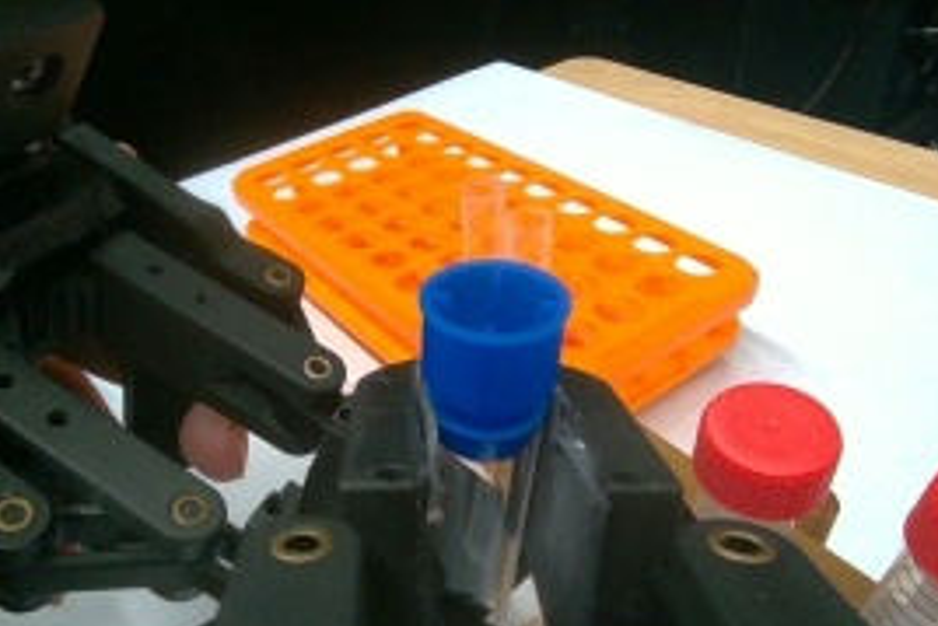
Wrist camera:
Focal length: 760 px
The photo shows the orange rack at [348, 201], relative to the blue cap at [498, 306], on the left.
the on-screen vertical direction for getting the orange rack at [348, 201] to the blue cap at [498, 306] is down
toward the orange rack at [348, 201], the camera-relative depth direction for the blue cap at [498, 306]: farther
